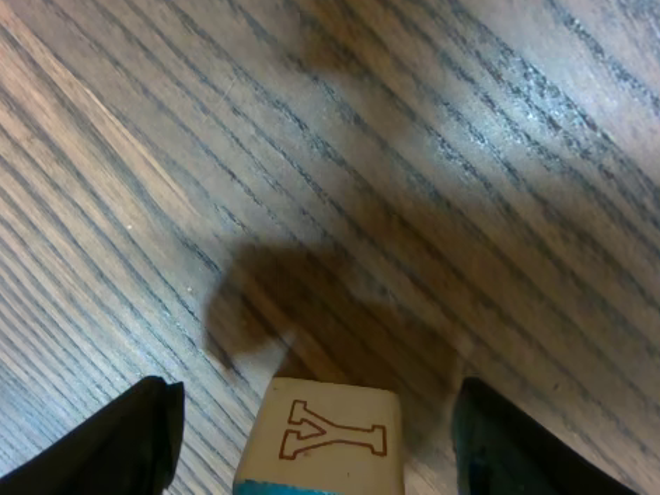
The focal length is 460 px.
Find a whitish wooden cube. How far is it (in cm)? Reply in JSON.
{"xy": [325, 438], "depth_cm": 8.6}
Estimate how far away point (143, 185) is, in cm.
9.7
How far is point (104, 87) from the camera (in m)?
0.092
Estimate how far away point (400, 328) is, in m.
0.098
